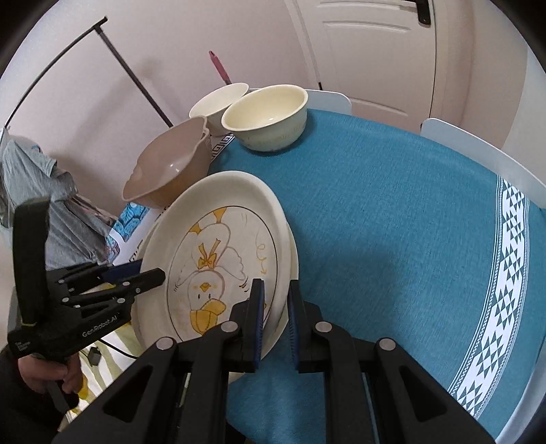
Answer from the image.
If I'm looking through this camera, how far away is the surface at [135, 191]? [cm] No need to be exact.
Close to 26 cm.
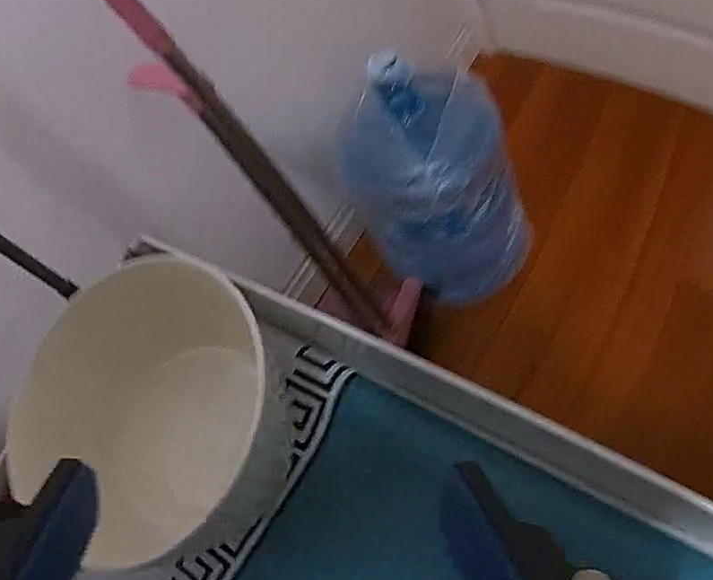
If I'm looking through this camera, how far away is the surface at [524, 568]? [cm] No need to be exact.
Close to 8 cm.
